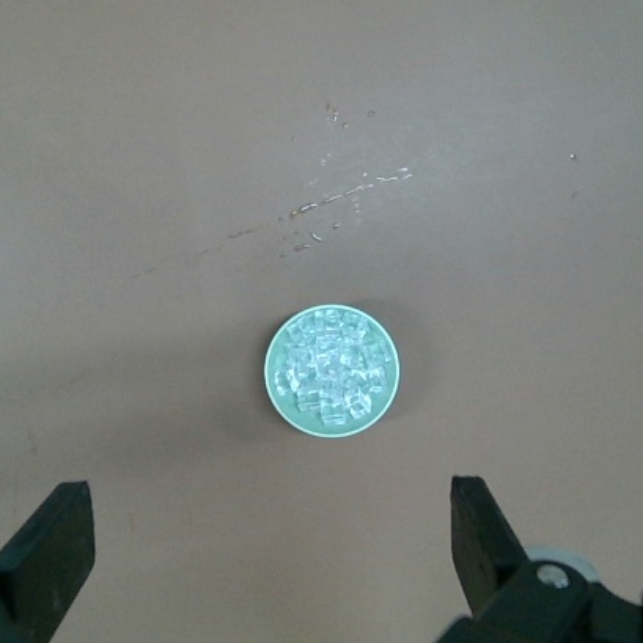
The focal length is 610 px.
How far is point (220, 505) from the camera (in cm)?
66.9
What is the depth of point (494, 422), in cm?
66.2
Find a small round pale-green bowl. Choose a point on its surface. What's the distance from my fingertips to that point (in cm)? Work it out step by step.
Where the fingertips would meet: pixel (273, 489), depth ~ 16.4 cm
Small round pale-green bowl: pixel (332, 370), depth ~ 61.8 cm
Forward = object depth - fingertip depth = 61.8 - 16.4 = 45.4 cm
Right of the fingertips ~ 3.0 cm
Down from the fingertips ~ 4.4 cm
Total distance = sqrt(forward**2 + right**2 + down**2) = sqrt(45.4**2 + 3.0**2 + 4.4**2) = 45.7 cm
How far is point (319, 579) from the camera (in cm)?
67.4
